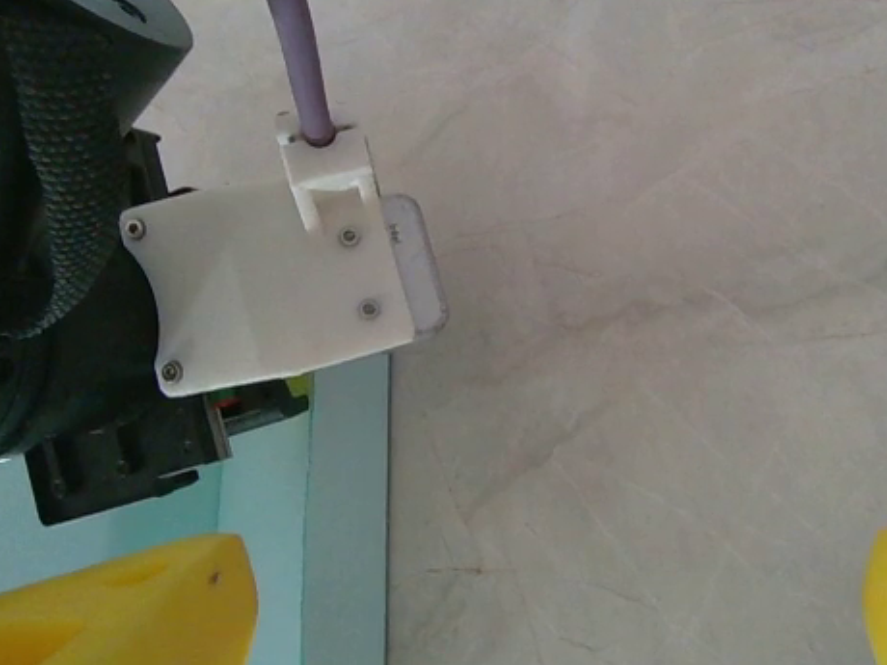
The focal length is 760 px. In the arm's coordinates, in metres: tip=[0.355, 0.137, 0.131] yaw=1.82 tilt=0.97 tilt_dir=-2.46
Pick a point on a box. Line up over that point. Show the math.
Box: pixel (332, 592)
Going straight down, the gripper lands at: (810, 579)
Offset right in the image ~ -0.162 m
Offset up in the image ~ -0.001 m
Image right, in the arm's axes = (cos(yaw), sin(yaw)) = (cos(1.82), sin(1.82)) = (-0.247, 0.969)
Image up, in the arm's axes = (-sin(yaw), cos(yaw)) = (-0.969, -0.247)
Move = offset right * image right + offset up * image up = -0.162 * (-0.247, 0.969) + (-0.001) * (-0.969, -0.247) = (0.041, -0.157) m
Target = tip + move = (0.355, 0.137) + (0.041, -0.157) = (0.396, -0.020) m
Distance to move = sqrt(0.041**2 + (-0.157)**2) = 0.162 m
Already lined up (within 0.02 m)? 0.162 >= 0.02, so no
